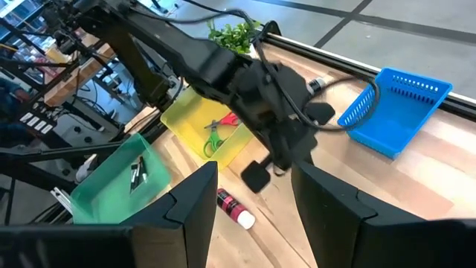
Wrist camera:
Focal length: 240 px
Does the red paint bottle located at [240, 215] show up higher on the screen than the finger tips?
No.
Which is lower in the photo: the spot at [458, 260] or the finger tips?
The spot at [458, 260].
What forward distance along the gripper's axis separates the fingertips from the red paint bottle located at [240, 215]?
0.273 m forward.
